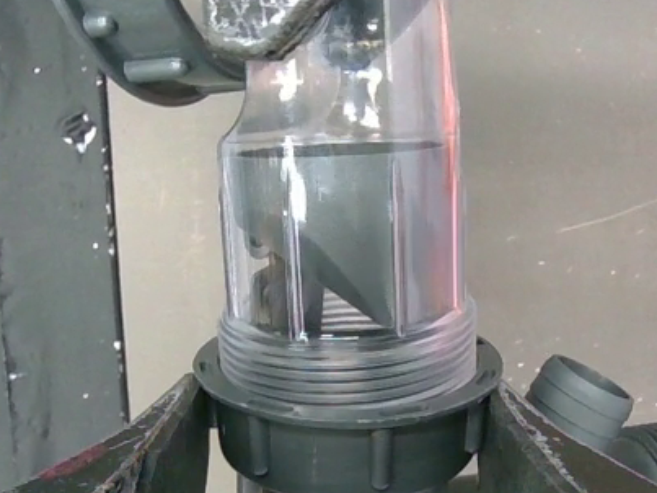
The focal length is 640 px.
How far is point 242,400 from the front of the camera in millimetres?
120

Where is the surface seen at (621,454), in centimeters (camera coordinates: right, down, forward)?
(6.9, 4.9, 14.2)

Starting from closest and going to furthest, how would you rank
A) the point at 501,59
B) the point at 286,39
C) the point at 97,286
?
the point at 286,39
the point at 97,286
the point at 501,59

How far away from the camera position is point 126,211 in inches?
14.64

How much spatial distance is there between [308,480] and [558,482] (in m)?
0.05

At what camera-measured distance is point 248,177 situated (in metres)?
0.12

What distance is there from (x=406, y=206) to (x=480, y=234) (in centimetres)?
28.4

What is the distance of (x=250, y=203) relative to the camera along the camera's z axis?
0.386 ft

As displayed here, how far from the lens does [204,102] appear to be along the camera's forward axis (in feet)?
1.24

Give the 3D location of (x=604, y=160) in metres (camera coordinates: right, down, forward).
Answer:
(0.173, -0.053, 0.395)

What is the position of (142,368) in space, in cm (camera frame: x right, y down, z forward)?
(-10.7, 7.0, 36.9)

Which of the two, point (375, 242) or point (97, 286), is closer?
point (375, 242)

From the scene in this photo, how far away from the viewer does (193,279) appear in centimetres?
37.3

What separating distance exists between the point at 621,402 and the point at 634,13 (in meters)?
0.34

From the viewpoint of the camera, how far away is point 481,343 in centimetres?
14.6

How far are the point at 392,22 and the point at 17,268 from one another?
1.030ft

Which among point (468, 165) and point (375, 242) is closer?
point (375, 242)

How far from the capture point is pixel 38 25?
0.37 m

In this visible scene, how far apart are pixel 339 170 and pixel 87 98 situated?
0.30 m

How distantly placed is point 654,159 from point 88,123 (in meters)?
0.34

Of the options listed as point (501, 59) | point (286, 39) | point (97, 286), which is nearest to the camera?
point (286, 39)

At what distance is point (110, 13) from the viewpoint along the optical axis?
12.6 cm

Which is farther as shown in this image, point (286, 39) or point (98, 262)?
point (98, 262)
